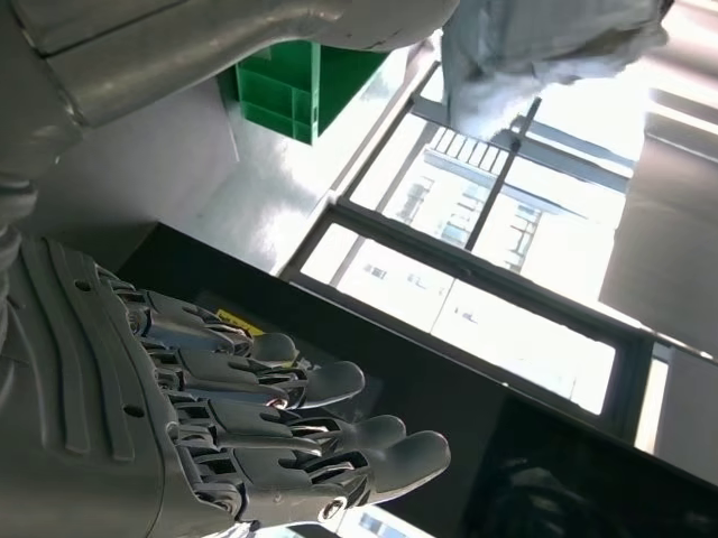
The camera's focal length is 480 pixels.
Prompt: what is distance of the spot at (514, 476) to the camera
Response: Estimated at 42.3 cm.

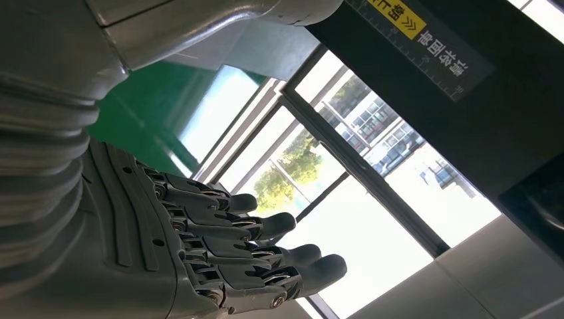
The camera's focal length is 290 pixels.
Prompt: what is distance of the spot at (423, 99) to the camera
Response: Estimated at 32.3 cm.

